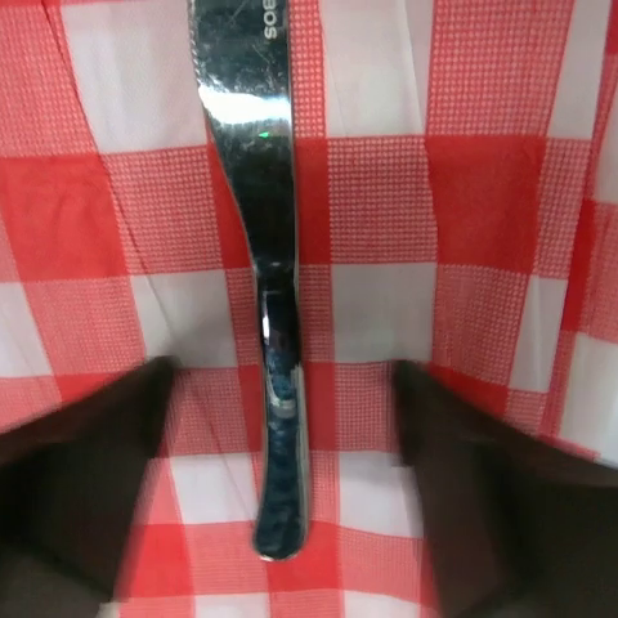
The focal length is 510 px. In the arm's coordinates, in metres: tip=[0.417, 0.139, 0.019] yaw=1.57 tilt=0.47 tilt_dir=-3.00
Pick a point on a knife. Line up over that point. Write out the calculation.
Knife: at (238, 37)
Where the gripper would land: (280, 370)
Offset right in the image ≈ -0.007 m
Offset up in the image ≈ 0.086 m
Image right, in the arm's axes = (cos(yaw), sin(yaw)) = (cos(1.57), sin(1.57)) = (0.001, 1.000)
Image up, in the arm's axes = (-sin(yaw), cos(yaw)) = (-1.000, 0.001)
Move = offset right × image right + offset up × image up = -0.007 × (0.001, 1.000) + 0.086 × (-1.000, 0.001) = (-0.086, -0.007) m
Goal = tip + move = (0.417, 0.139) + (-0.086, -0.007) = (0.331, 0.132) m
Length of the move = √((-0.086)² + (-0.007)²) = 0.086 m
Lined up already (within 0.02 m)? 0.086 ≥ 0.02, so no
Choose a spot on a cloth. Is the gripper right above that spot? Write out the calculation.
Cloth: at (498, 151)
Where the gripper would land: (280, 370)
Offset right in the image ≈ 0.053 m
Offset up in the image ≈ 0.063 m
Image right, in the arm's axes = (cos(yaw), sin(yaw)) = (cos(1.57), sin(1.57)) = (0.001, 1.000)
Image up, in the arm's axes = (-sin(yaw), cos(yaw)) = (-1.000, 0.001)
Move = offset right × image right + offset up × image up = 0.053 × (0.001, 1.000) + 0.063 × (-1.000, 0.001) = (-0.063, 0.053) m
Goal = tip + move = (0.417, 0.139) + (-0.063, 0.053) = (0.354, 0.192) m
Length of the move = √((-0.063)² + 0.053²) = 0.082 m
Lined up (within 0.02 m)? 0.082 ≥ 0.02, so no
